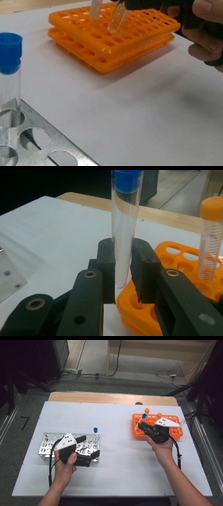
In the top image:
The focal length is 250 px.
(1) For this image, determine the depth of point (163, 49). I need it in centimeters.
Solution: 49
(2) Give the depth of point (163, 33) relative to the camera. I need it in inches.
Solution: 17
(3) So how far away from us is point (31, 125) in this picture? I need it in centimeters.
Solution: 16
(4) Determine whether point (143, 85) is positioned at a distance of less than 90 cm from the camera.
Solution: Yes.
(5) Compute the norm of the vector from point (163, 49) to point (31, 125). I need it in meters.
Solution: 0.38
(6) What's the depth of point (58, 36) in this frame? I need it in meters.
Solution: 0.38
